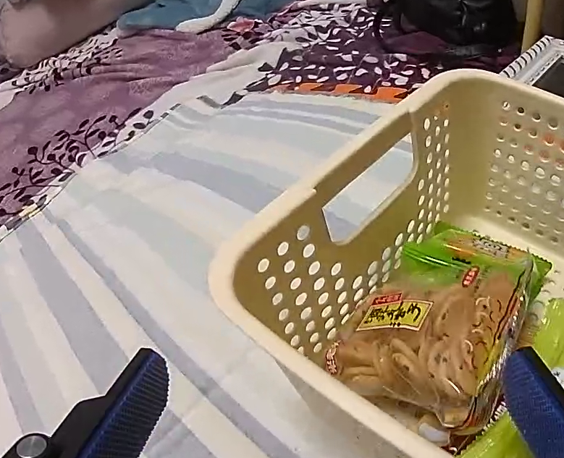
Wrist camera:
(1) camera to the point at column 440, row 158 distance pls
Solution: About 240 mm from the camera.
(2) With the point at column 355, row 409 as zero, what's the depth of the point at column 51, row 390?
Solution: Around 145 mm deeper.
(3) Find the distance between the point at column 135, row 305 and the camera.
Solution: The point at column 135, row 305 sits about 295 mm away.
(4) Which has the larger depth value, the point at column 556, row 411 or the point at column 42, row 378?
Solution: My answer is the point at column 42, row 378.
(5) What is the distance between the camera and the point at column 11, row 17?
Solution: About 974 mm from the camera.
